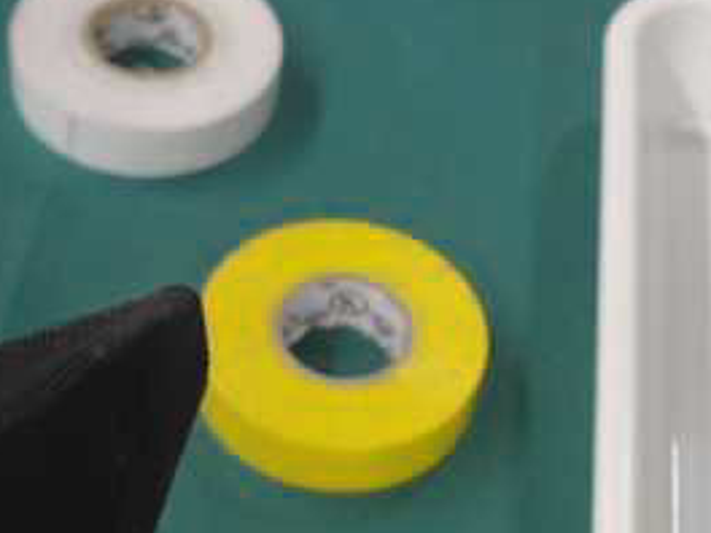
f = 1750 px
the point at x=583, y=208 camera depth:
50.7 cm
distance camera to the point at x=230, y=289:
44.8 cm
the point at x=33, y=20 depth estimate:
49.2 cm
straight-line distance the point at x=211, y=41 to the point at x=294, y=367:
11.1 cm
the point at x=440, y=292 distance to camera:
45.5 cm
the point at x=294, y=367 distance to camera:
43.6 cm
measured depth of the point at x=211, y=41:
49.8 cm
